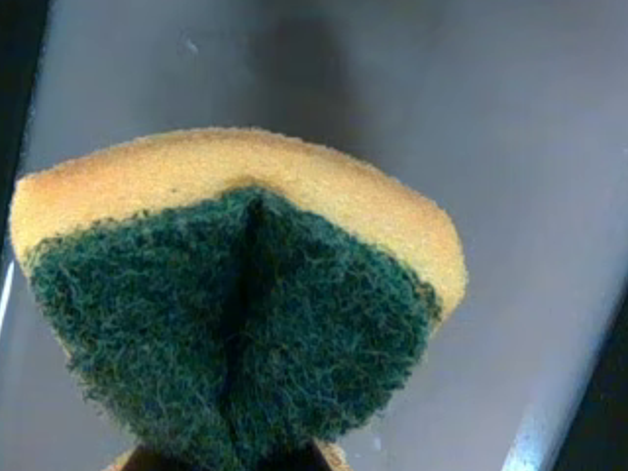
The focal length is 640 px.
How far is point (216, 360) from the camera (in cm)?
7.7
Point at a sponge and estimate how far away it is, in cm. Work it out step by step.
Pixel: (244, 267)
Opposite edges: (128, 143), (364, 422)
Size in pixels = √((364 − 128)² + (422 − 143)²) = 365 px
Real size ≈ 4.5 cm
Distance from the camera = focal length × real size / size in pixels = 640 × 4.5 / 365 = 7.9 cm
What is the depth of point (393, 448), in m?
0.19
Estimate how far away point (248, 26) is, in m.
0.17
